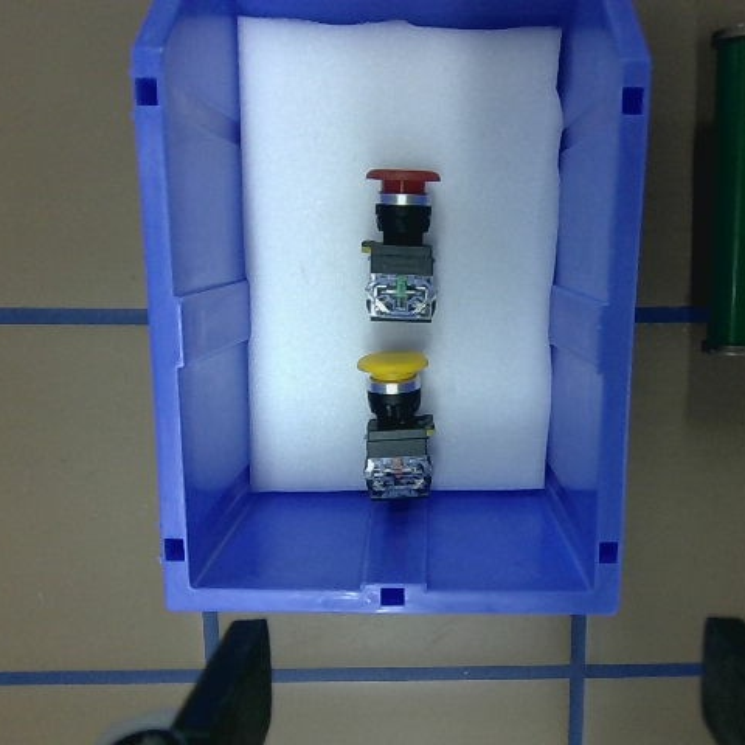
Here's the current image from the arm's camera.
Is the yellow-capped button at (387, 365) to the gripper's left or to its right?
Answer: left
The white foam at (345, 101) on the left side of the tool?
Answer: yes
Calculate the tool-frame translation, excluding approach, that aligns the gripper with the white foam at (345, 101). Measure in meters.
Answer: 0.06 left, 0.18 up
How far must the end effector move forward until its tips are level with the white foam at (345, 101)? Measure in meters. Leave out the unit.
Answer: 0.24
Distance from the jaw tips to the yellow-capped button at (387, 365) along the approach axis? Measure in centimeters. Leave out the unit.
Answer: 23
